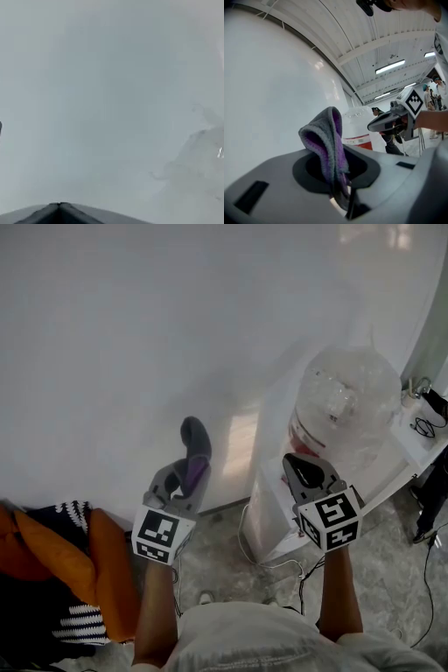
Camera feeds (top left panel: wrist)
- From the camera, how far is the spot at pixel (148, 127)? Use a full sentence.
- The spot at pixel (148, 127) lies at roughly 50.3 cm from the camera.
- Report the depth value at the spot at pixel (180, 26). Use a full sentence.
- The spot at pixel (180, 26) sits 58.9 cm from the camera.
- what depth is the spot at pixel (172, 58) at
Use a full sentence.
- The spot at pixel (172, 58) appears at a camera distance of 55.6 cm.
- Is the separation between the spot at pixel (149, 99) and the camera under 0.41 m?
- no
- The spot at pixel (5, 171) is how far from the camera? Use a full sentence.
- The z-distance from the camera to the spot at pixel (5, 171) is 45.3 cm.
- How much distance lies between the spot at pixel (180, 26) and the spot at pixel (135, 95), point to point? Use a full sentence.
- The distance from the spot at pixel (180, 26) to the spot at pixel (135, 95) is 33.4 cm.
